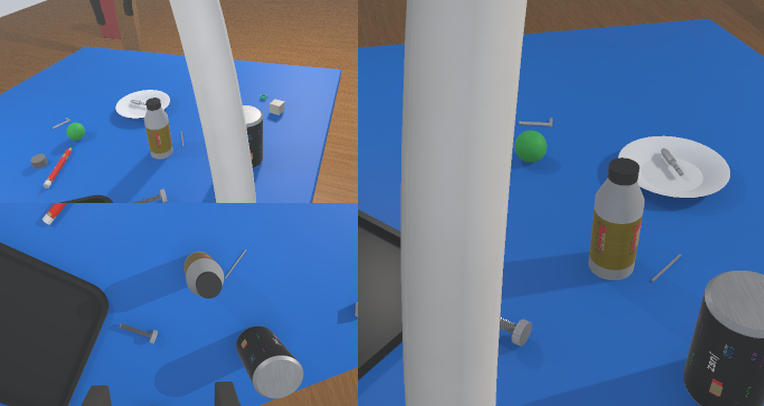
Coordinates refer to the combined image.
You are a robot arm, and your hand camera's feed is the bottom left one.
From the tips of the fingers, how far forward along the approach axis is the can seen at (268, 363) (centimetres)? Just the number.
20.2

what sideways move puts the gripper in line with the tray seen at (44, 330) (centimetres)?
left by 23.4

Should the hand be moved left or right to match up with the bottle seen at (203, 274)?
right

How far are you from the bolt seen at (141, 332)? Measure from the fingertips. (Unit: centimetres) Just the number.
32.1

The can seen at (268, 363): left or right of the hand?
right

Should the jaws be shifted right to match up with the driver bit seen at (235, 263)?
yes

